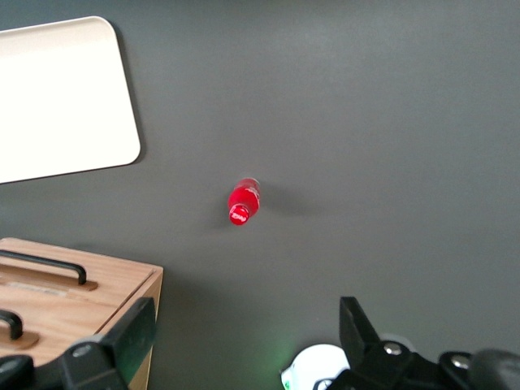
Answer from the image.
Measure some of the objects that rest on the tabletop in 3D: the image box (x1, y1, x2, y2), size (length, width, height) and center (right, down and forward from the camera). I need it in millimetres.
red bottle: [228, 178, 260, 226], [51, 45, 162], [-27, 5, 544] mm

